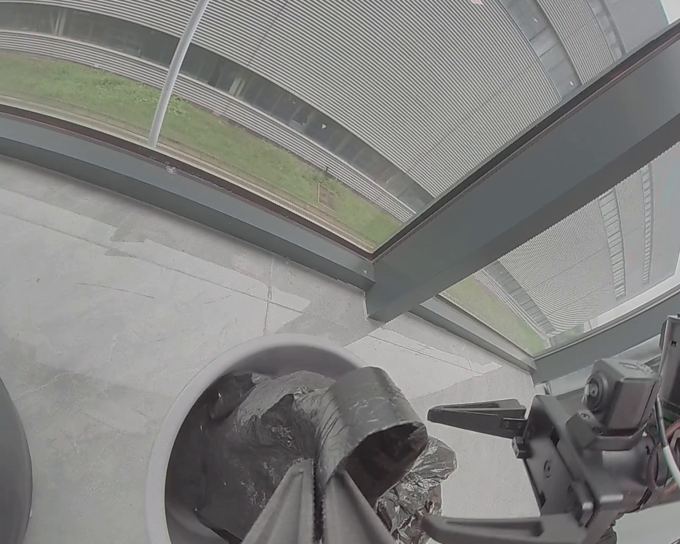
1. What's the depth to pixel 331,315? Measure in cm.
Roughly 59.0 cm.
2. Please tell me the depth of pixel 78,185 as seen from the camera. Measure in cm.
About 35.7 cm.
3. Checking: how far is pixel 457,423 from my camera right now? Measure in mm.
Estimated at 182 mm.
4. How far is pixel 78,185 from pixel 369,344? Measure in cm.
roughly 67.4 cm
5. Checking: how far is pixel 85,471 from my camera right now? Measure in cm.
Somewhere near 18.0 cm.
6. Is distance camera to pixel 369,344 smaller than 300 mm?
no
